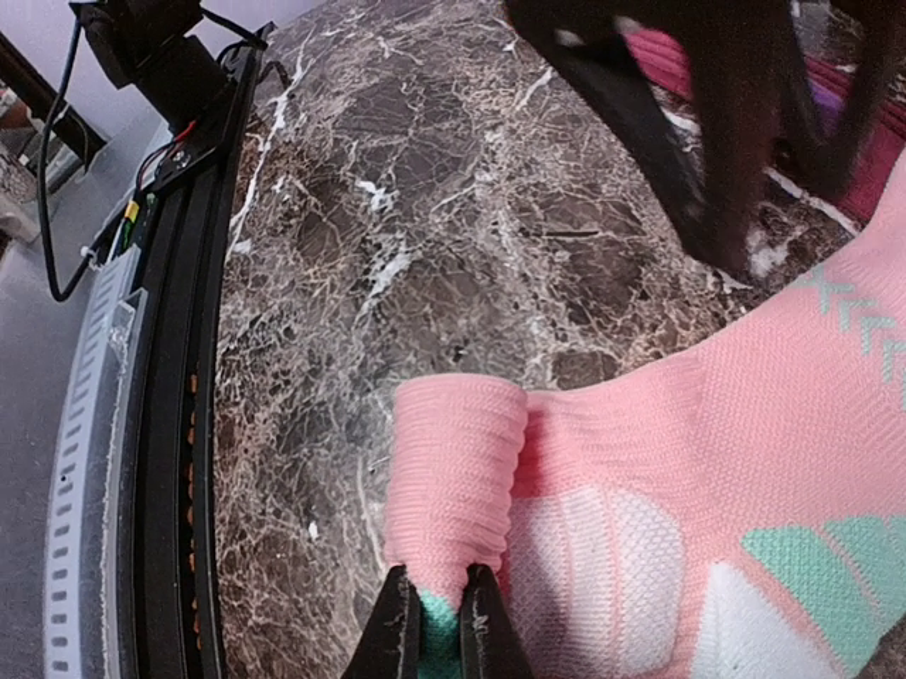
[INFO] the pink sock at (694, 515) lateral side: right
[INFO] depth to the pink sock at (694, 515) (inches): 3.4
